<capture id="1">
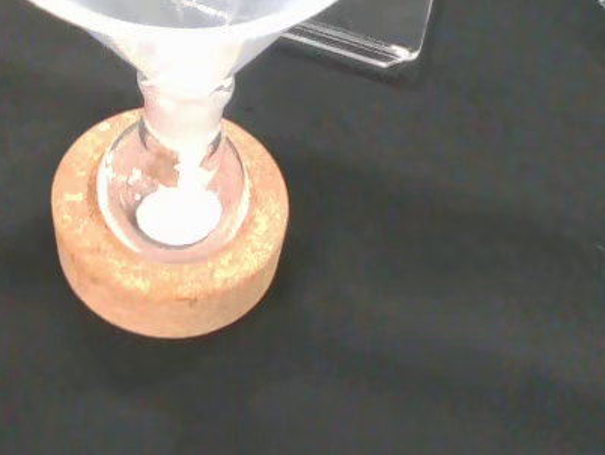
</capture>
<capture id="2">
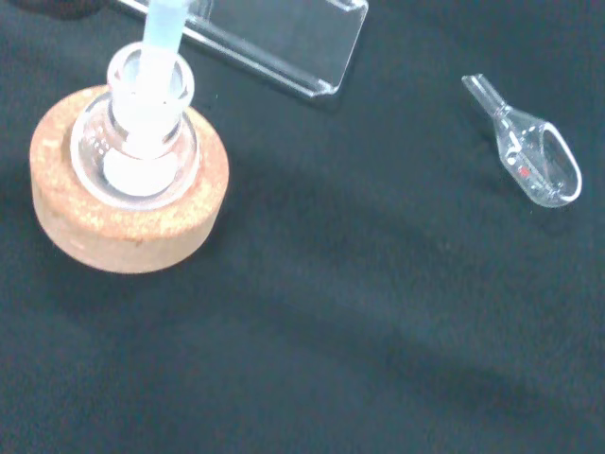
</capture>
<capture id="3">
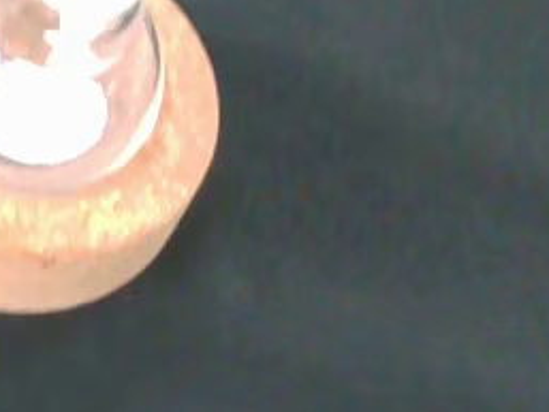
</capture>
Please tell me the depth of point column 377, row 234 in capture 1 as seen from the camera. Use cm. 35.2
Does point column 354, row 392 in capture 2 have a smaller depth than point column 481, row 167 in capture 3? yes
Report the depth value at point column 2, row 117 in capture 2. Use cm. 25.9
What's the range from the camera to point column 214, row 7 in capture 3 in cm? 32.4
